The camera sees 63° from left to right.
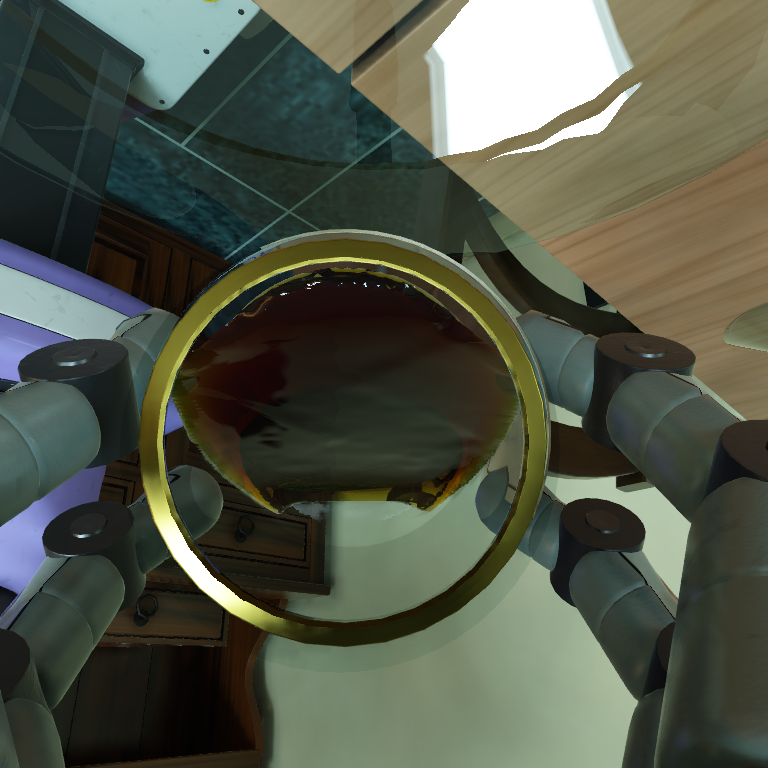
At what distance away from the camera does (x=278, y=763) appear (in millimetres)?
1560

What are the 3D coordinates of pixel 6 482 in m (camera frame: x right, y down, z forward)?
(-0.049, 0.013, 0.082)

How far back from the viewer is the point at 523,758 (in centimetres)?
114.3

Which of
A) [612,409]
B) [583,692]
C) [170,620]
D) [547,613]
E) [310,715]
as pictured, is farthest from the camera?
[310,715]

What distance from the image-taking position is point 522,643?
1211 millimetres

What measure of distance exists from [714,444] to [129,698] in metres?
1.837

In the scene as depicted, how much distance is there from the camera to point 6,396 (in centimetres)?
8.8

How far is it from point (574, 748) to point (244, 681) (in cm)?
87.4

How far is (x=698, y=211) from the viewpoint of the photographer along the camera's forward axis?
1.515 ft

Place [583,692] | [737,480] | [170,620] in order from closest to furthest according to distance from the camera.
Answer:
1. [737,480]
2. [583,692]
3. [170,620]

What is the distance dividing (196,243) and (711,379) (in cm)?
136.2

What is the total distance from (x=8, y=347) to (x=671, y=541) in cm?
104.1

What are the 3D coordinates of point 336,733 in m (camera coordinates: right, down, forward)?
(-0.110, 0.809, 1.462)

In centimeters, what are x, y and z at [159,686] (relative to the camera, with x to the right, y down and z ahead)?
(-58.9, 79.4, 165.8)

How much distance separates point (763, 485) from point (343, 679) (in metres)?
1.589

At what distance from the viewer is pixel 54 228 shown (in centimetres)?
74.3

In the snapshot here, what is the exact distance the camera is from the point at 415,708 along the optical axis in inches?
52.50

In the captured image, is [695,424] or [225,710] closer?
[695,424]

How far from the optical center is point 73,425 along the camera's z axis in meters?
0.092

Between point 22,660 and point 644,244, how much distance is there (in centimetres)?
50.2

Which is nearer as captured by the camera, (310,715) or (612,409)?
(612,409)

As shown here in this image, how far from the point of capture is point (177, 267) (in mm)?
1555
